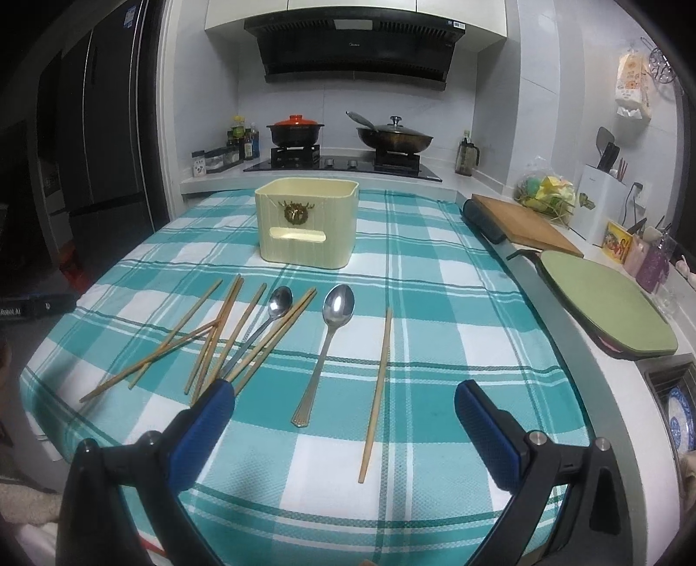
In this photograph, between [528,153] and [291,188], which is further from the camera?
[528,153]

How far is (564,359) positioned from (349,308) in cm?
31.2

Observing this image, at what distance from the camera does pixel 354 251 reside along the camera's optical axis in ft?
1.624

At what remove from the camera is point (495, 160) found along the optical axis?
86.4 centimetres

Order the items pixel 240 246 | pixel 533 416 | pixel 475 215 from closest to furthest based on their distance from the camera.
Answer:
pixel 533 416
pixel 240 246
pixel 475 215

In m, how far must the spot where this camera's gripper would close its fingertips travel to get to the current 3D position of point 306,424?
0.126

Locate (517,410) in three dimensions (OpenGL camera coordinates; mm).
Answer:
(190, -119, -229)

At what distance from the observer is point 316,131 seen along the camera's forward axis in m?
0.959

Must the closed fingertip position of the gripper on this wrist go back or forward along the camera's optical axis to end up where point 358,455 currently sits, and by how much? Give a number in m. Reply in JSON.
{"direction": "forward", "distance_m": 0.073}

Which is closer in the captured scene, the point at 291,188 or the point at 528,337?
the point at 528,337

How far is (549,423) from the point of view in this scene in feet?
0.688

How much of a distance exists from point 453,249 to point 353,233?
0.757 feet

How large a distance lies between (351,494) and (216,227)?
2.034ft

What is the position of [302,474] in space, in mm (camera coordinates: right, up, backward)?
(-33, -142, -184)

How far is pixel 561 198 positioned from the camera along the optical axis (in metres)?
0.586

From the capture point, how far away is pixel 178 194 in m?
0.835

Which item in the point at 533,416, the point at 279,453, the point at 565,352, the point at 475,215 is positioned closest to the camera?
the point at 279,453

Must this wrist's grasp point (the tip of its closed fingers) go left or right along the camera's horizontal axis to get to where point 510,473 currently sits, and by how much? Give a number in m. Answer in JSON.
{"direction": "right", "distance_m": 0.053}

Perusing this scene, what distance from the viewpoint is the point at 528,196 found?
2.326 ft

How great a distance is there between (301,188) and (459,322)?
0.374 metres

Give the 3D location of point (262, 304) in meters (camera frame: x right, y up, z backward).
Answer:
(-0.113, -0.005, -0.361)

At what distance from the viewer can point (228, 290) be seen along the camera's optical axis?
38.6cm

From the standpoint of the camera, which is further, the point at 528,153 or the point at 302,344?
the point at 528,153

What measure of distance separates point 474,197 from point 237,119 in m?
1.171

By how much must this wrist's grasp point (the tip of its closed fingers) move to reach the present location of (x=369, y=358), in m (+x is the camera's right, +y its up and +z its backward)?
(0.028, -0.027, -0.166)

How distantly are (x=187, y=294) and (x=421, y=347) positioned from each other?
1.150 ft

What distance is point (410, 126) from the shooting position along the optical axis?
1.116 m
